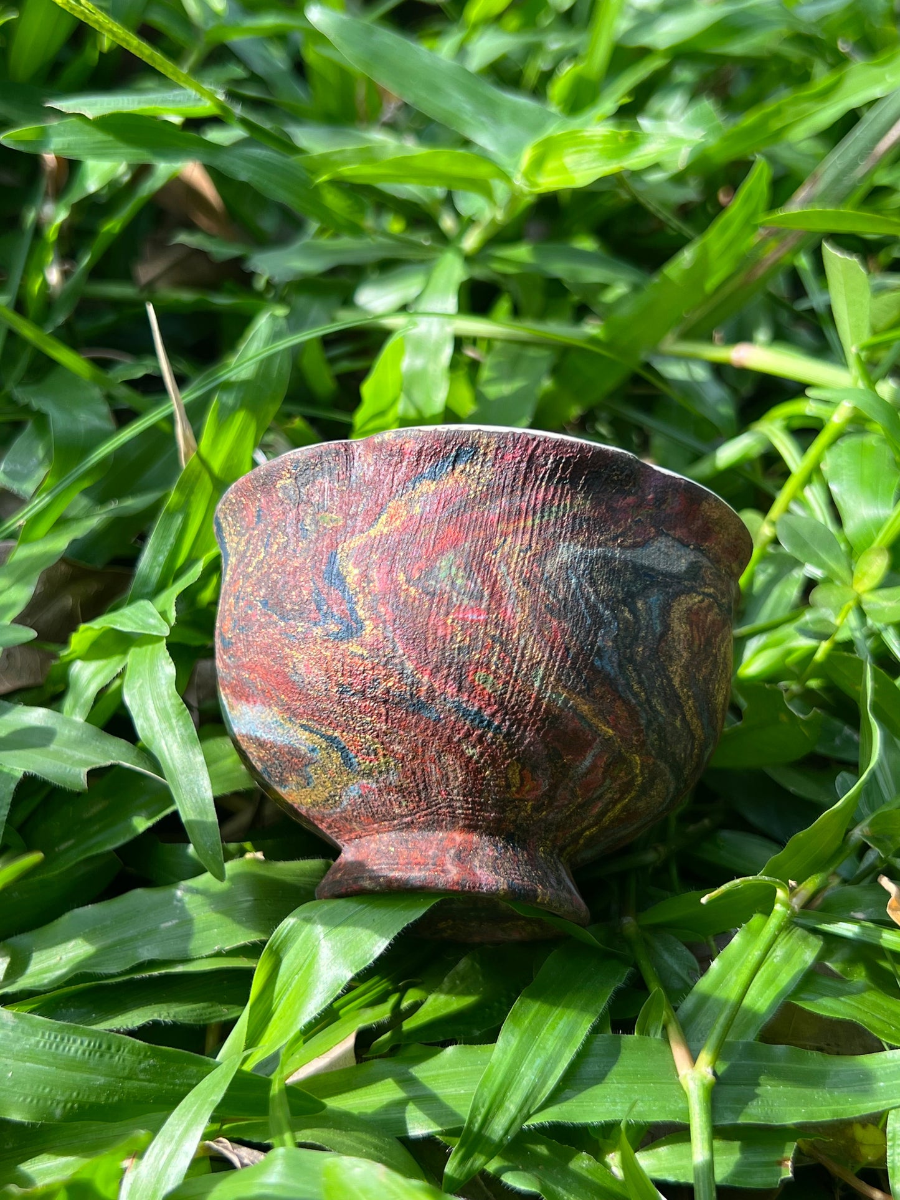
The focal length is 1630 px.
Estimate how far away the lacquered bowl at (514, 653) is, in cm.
19.0
